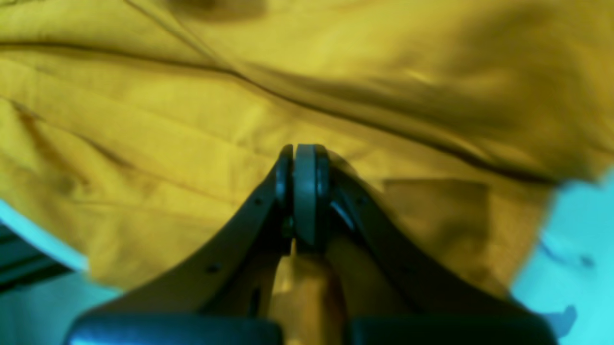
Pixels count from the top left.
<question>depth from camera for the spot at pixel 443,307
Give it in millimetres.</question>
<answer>50 mm</answer>
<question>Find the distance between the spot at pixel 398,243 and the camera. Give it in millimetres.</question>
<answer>70 mm</answer>
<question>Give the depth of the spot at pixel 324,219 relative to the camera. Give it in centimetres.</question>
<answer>9.1 cm</answer>
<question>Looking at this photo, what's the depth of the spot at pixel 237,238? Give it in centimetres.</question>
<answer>6.9 cm</answer>
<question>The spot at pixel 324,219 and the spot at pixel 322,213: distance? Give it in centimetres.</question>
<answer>0.2 cm</answer>
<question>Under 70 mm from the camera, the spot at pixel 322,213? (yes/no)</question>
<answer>no</answer>
